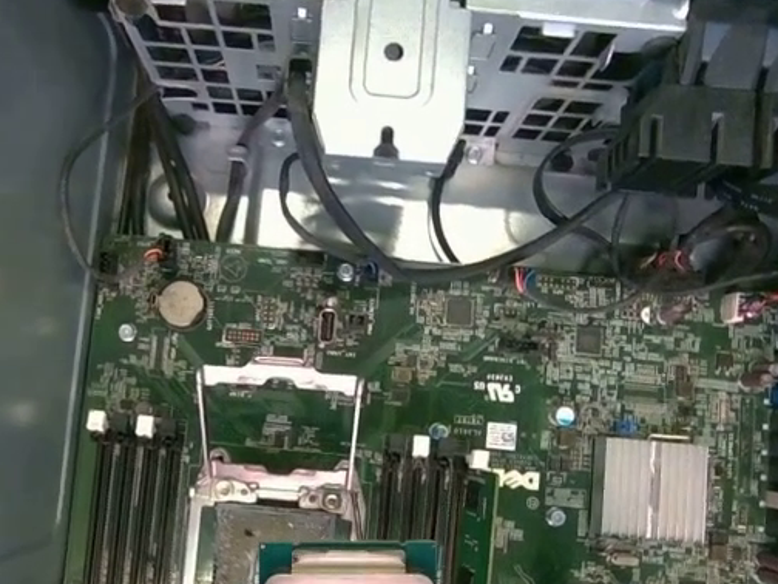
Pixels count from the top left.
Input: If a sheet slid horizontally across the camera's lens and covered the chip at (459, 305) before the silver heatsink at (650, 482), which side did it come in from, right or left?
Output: left
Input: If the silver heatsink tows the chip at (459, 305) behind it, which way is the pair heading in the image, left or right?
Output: right
